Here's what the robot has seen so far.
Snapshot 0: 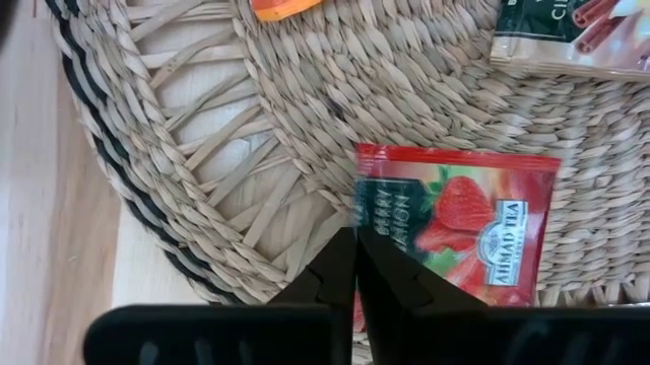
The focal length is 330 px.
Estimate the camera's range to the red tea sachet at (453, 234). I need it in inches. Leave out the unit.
4.5
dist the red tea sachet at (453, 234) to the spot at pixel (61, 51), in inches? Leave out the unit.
6.1
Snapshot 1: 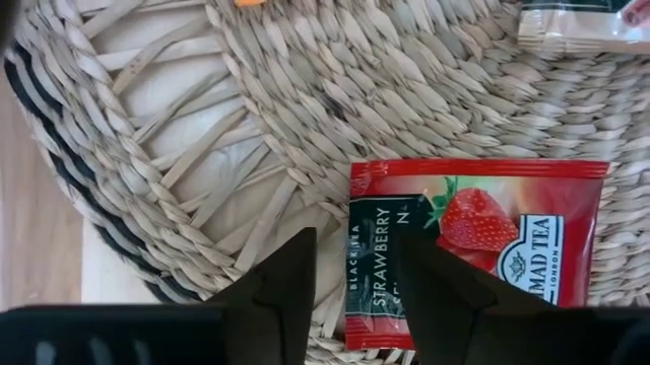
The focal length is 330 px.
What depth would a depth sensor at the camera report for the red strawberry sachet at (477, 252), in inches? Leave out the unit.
3.9
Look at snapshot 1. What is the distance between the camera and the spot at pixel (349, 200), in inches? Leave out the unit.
4.2
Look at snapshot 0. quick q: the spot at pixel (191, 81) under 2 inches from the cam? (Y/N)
N
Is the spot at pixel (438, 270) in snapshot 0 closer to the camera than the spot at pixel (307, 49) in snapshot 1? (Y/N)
N
